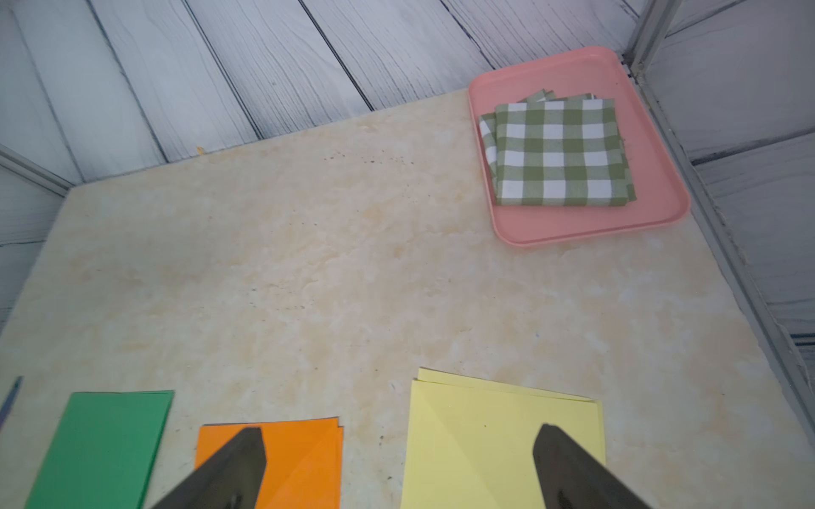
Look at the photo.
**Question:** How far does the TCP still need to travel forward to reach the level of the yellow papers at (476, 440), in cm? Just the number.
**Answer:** 13.1

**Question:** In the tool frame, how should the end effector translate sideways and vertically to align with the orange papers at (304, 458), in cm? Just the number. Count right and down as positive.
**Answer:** (-11.3, 24.1)

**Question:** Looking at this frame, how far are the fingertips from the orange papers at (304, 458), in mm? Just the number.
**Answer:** 300

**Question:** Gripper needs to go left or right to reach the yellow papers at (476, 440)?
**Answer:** right

